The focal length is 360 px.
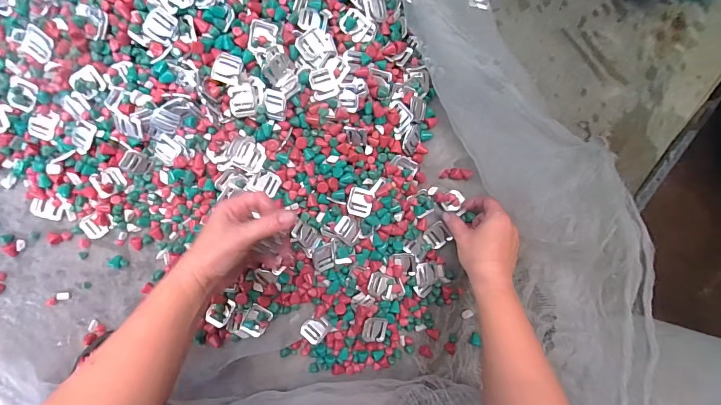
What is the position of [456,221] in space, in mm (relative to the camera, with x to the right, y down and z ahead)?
(119, 24, 447)

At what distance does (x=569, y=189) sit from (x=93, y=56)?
556mm

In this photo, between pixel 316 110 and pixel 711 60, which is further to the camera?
pixel 711 60

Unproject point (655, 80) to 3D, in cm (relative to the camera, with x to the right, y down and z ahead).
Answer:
(41.2, -17.0, 50.4)

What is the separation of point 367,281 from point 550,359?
219 millimetres

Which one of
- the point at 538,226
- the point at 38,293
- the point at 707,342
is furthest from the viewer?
the point at 707,342

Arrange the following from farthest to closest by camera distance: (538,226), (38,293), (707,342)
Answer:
(707,342) > (38,293) > (538,226)

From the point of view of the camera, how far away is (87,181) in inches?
17.33

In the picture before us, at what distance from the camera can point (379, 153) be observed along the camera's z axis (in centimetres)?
46.6

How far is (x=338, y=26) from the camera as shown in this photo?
0.45 metres

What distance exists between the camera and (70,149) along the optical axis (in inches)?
17.41

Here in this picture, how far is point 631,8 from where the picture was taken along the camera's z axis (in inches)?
19.90

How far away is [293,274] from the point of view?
0.47m

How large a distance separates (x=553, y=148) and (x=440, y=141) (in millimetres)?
136

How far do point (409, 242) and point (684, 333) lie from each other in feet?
1.45

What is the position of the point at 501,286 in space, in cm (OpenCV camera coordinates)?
(14.7, 8.7, 37.6)

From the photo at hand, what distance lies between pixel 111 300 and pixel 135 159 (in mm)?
182

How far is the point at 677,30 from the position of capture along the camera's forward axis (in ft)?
1.66

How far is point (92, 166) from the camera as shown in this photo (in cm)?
43.8

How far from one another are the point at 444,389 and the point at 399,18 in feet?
1.49

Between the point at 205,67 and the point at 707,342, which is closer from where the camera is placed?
the point at 205,67

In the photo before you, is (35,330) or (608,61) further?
(608,61)

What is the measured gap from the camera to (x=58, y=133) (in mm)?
440
